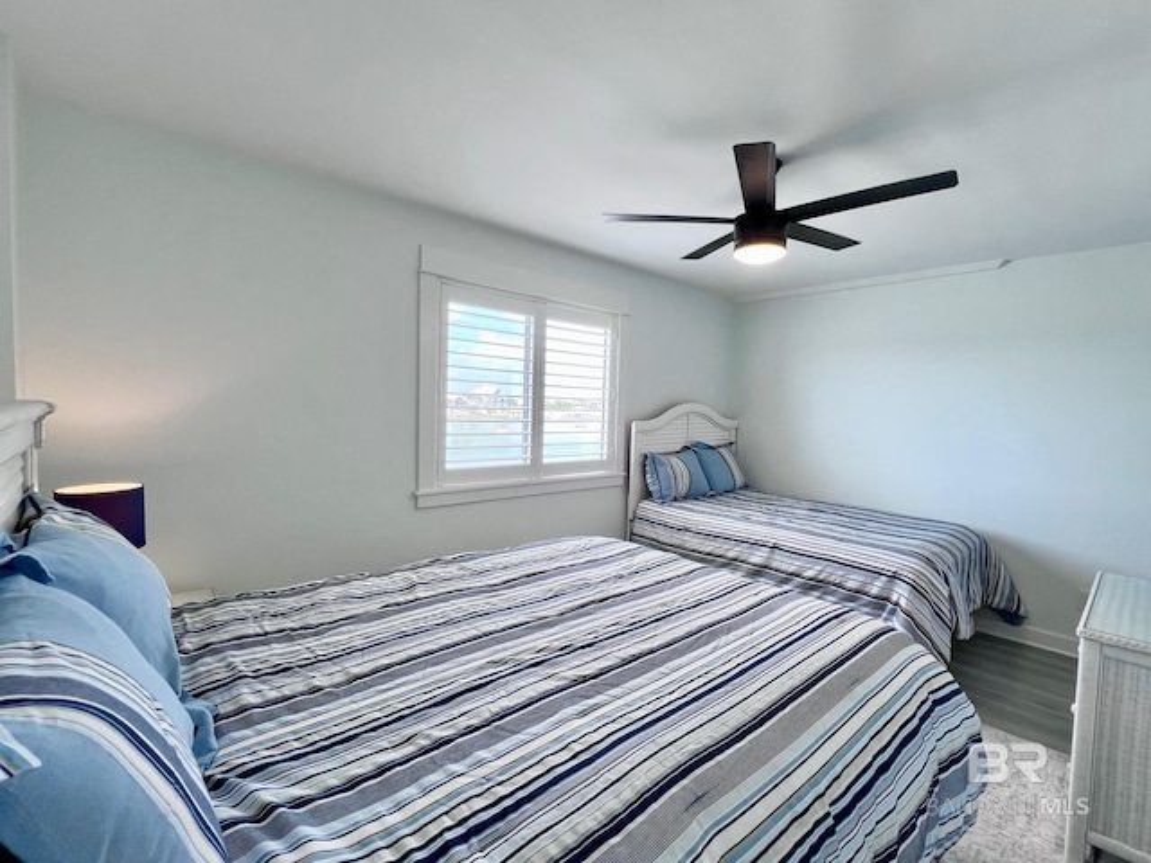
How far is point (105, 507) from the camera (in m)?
1.615
